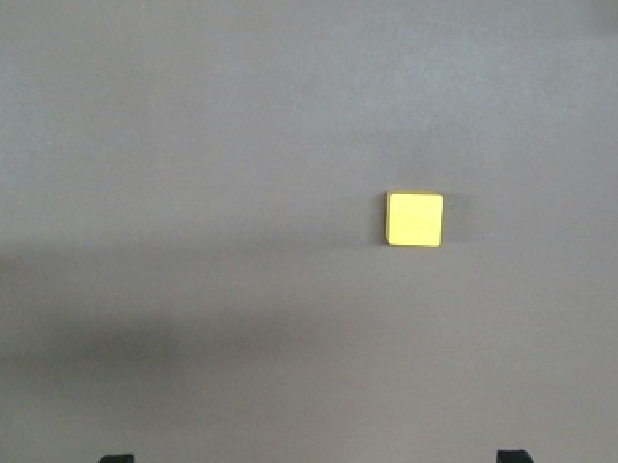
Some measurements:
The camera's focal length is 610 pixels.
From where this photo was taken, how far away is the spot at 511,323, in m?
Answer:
0.645 m
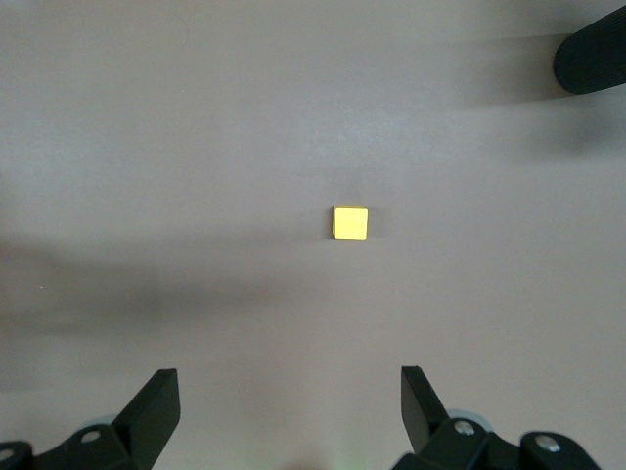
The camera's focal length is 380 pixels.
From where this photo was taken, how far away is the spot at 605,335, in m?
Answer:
0.682 m
